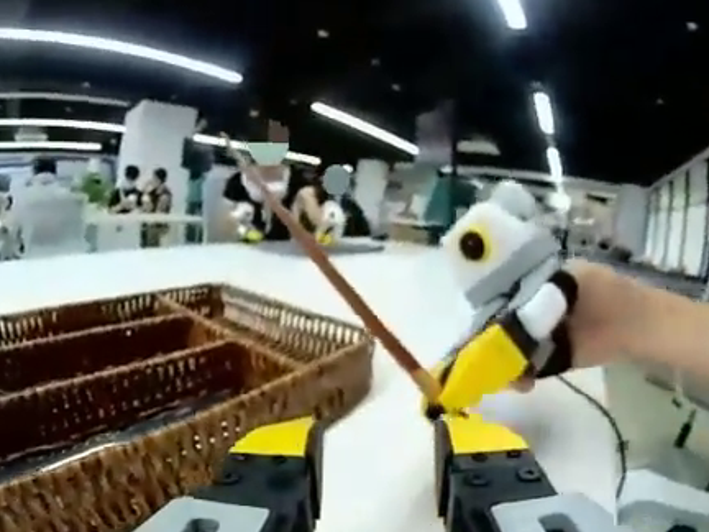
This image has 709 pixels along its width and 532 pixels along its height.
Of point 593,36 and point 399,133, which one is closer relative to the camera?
point 593,36

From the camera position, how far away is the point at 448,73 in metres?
3.154

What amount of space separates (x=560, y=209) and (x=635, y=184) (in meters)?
1.297

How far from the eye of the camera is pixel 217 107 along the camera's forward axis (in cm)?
387.7

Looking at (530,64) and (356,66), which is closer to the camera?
(530,64)

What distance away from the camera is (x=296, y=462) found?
0.080 meters

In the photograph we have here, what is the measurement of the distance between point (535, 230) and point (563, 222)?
4753 mm

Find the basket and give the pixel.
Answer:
(13, 501)

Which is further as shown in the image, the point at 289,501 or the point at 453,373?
the point at 453,373

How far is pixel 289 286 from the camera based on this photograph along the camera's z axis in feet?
2.110

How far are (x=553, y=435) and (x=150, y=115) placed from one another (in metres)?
4.344

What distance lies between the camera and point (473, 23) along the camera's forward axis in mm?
2280

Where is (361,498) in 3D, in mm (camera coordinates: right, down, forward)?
(3, 130, 164)

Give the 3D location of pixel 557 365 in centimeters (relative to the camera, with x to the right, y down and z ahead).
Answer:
(14.5, 7.1, 21.1)

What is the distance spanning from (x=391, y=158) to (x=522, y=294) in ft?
14.867

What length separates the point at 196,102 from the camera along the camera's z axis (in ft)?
12.084

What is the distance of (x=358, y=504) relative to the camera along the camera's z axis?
15.8 centimetres

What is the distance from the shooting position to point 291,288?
0.633 metres
